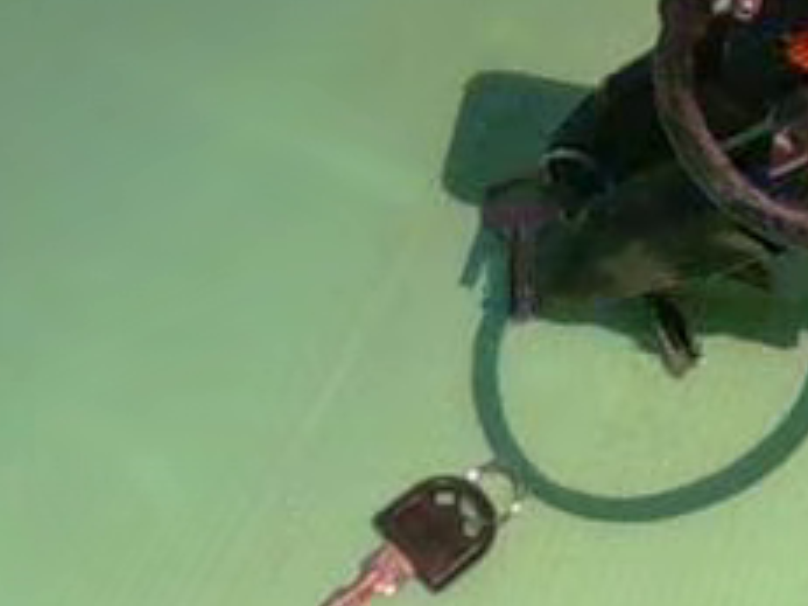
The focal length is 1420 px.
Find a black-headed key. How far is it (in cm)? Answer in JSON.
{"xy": [442, 527], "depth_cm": 28.8}
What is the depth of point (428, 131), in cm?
36.3
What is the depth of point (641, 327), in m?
0.32
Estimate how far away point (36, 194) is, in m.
0.35
